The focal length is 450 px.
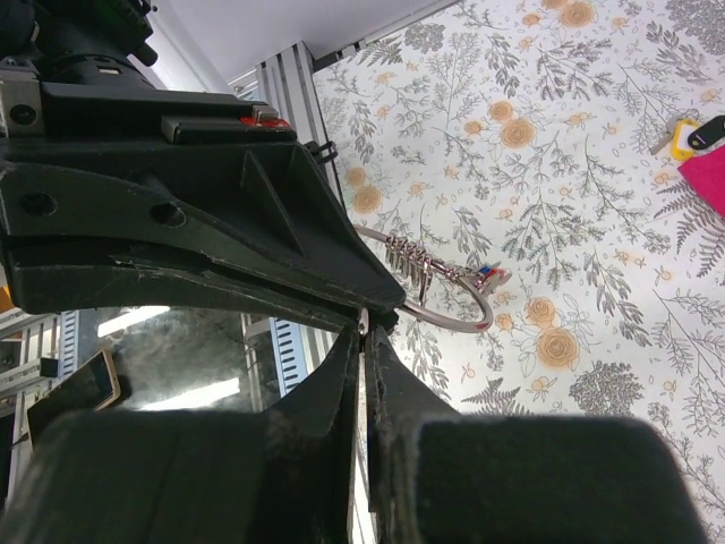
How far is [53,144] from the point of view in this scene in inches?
4.80

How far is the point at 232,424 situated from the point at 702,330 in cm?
50.0

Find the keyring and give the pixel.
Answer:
(421,265)

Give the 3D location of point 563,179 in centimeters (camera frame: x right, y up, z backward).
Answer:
(22.4, 11.1, -50.1)

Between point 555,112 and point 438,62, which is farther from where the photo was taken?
point 438,62

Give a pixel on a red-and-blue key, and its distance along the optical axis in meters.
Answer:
[487,274], 0.487 meters

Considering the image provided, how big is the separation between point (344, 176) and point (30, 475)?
594 mm

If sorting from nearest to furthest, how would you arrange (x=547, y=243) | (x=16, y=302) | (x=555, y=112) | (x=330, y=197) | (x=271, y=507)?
(x=271, y=507) → (x=16, y=302) → (x=330, y=197) → (x=547, y=243) → (x=555, y=112)

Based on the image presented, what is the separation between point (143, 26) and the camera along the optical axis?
0.739 ft

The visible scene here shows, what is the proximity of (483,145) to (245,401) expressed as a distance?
435mm

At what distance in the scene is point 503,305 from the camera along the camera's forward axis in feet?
1.578

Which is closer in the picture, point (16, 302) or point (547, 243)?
point (16, 302)

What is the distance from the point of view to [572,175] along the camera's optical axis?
0.498 meters

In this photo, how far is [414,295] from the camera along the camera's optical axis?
1.697 feet

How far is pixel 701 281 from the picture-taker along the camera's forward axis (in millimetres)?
423

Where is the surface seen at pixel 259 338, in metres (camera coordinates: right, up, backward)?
(-0.138, -0.079, -0.574)

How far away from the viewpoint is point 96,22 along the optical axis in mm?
210

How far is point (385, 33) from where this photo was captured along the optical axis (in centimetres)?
67.9
